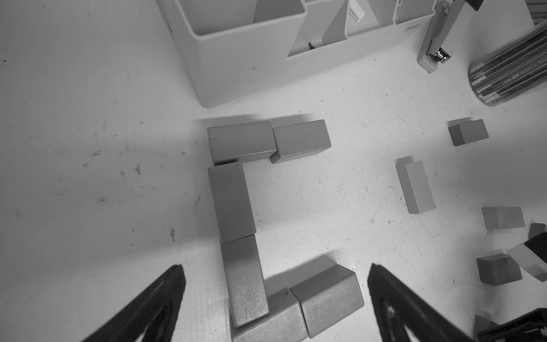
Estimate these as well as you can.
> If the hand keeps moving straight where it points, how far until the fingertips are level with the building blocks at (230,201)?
Moving straight along its axis, the tool tip reaches the level of the building blocks at (230,201) after 0.067m.
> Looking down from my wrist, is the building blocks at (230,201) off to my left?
Yes
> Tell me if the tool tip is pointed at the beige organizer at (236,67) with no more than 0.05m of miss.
No
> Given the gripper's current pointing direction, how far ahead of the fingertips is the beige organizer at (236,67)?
Along the gripper's pointing direction, the beige organizer at (236,67) lies ahead of the fingertips by 0.104m.
